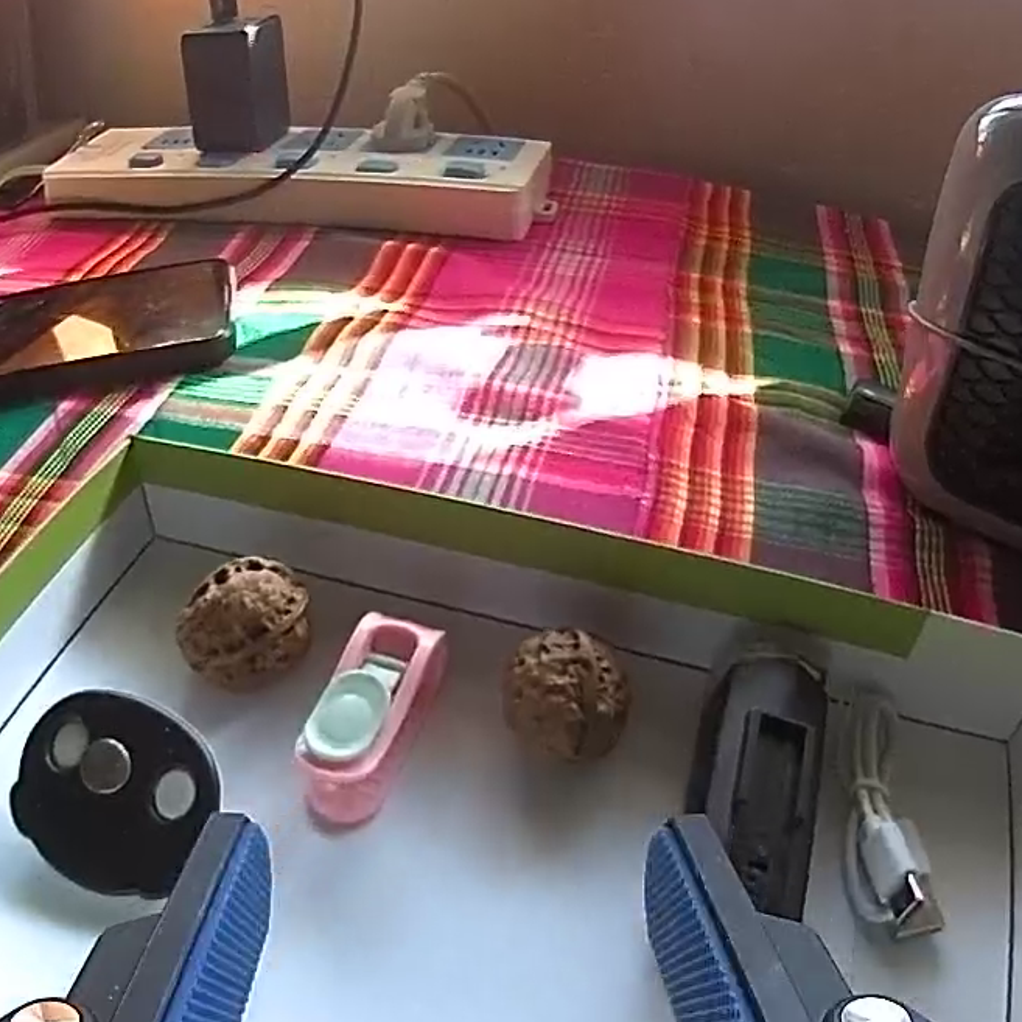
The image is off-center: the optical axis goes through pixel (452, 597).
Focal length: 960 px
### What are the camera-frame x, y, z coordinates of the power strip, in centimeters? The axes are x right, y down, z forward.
(1.6, -17.5, 38.5)

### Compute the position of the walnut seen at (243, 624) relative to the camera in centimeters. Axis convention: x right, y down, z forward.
(-4.5, 0.6, 20.6)

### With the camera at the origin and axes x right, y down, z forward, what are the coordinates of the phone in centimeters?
(-11.9, -9.8, 32.8)

